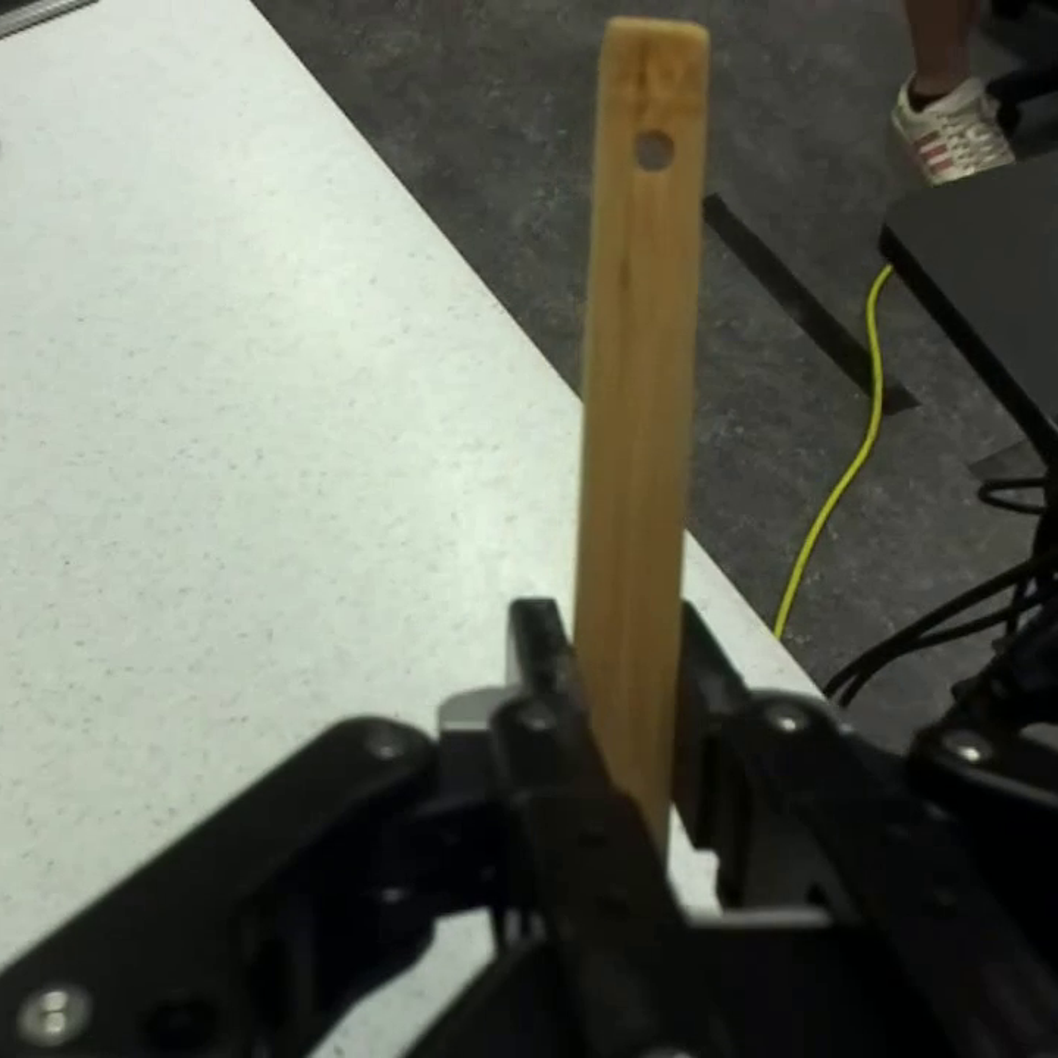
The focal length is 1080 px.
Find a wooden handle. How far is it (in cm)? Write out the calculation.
Position in the image: (650, 108)
Opposite edges: (584, 433), (689, 438)
Apparent span = √((689 − 584)² + (438 − 433)²) = 105 px
True span ≈ 1.4 cm
Depth = focal length × true span / apparent span = 1080 × 1.4 / 105 = 14.4 cm
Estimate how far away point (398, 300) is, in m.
0.430
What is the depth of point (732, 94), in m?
1.858
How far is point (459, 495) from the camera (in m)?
0.372
